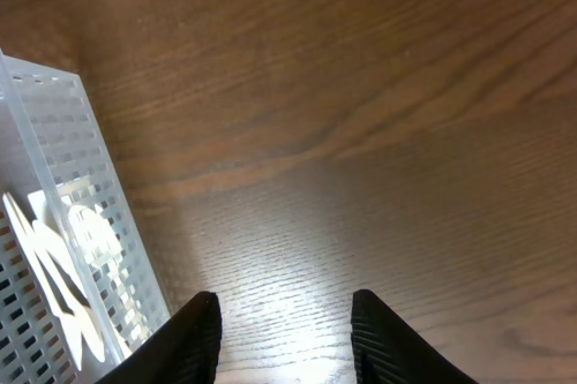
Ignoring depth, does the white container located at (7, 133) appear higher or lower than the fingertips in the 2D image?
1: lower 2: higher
2
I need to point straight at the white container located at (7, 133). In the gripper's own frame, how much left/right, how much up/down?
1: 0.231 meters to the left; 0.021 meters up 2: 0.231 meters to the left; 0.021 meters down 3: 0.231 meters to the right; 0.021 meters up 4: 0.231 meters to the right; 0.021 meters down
2
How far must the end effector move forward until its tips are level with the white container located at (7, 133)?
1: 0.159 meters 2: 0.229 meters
2
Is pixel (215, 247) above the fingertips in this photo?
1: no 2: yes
2
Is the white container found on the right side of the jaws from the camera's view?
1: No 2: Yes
1
